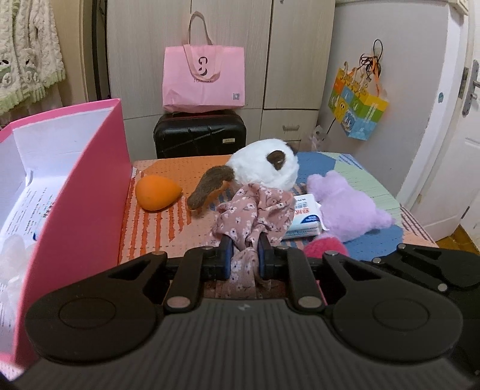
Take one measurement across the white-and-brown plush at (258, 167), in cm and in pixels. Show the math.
Physical size ~ 10.5 cm
Endpoints: (200, 180), (297, 160)
Size in the image = sqrt((297 - 200)**2 + (180 - 160)**2) = 99 px
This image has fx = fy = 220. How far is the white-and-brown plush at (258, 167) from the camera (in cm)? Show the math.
Depth = focal length * physical size / size in the image = 220 * 10.5 / 99 = 23.3 cm
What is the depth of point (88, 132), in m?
0.241
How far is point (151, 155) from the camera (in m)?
1.011
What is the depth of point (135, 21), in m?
0.632
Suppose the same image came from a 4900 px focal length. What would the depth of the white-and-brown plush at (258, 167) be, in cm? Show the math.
Depth = focal length * physical size / size in the image = 4900 * 10.5 / 99 = 519.7 cm
